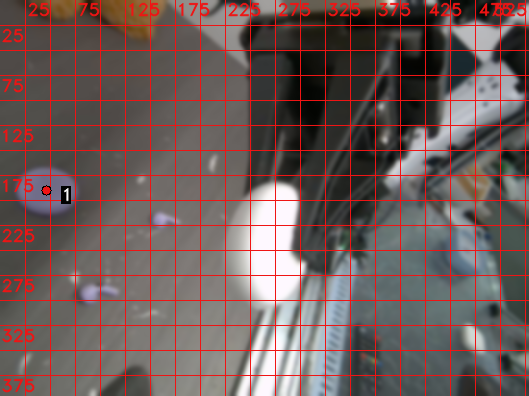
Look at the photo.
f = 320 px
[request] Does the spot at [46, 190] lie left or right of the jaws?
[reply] Left
